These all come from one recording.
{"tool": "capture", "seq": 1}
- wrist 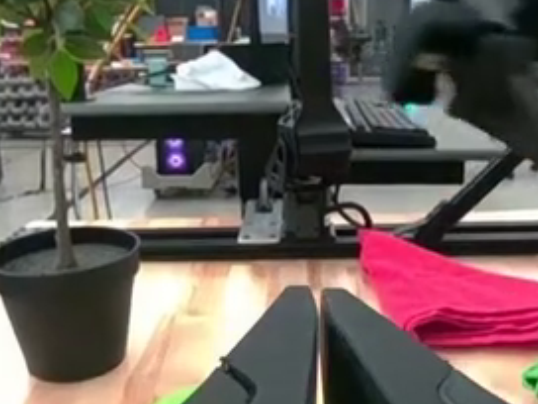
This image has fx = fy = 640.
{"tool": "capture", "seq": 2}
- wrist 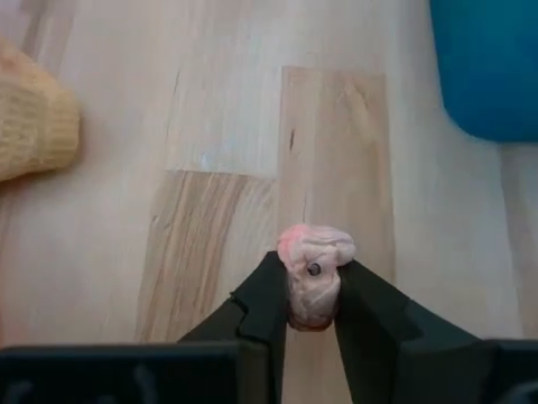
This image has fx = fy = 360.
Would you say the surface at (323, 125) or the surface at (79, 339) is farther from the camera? the surface at (323, 125)
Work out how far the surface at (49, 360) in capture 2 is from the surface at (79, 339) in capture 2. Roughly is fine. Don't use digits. ten centimetres
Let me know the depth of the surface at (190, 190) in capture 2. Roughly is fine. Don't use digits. fourteen centimetres
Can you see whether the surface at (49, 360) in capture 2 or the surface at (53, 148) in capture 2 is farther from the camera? the surface at (53, 148) in capture 2
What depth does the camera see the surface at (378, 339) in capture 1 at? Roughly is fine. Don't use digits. eight centimetres
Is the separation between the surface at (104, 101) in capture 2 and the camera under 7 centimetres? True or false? false
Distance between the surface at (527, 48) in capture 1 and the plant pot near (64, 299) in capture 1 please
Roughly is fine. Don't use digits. thirty-six centimetres
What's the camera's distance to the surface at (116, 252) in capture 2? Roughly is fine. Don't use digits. thirteen centimetres
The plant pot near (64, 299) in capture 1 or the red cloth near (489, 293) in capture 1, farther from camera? the red cloth
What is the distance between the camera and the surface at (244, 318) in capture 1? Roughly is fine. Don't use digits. sixty-one centimetres
